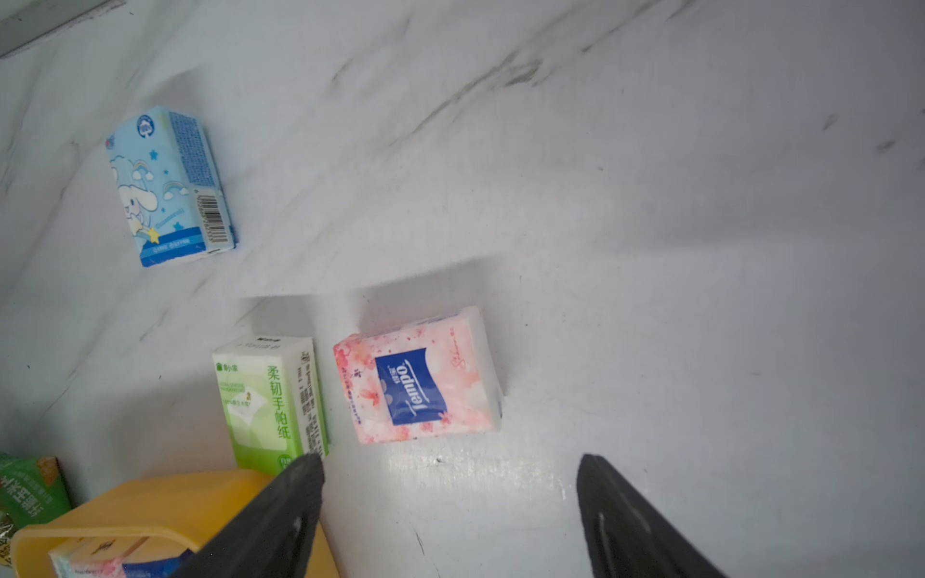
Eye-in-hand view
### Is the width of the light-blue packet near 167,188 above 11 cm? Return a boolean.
false

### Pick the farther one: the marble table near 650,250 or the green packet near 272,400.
The green packet sits farther back.

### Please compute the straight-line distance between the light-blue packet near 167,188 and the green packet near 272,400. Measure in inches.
Roughly 4.8 in in a straight line.

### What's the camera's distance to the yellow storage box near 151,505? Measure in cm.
The depth is 20.1 cm.

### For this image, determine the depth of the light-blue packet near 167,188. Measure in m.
Roughly 0.175 m.

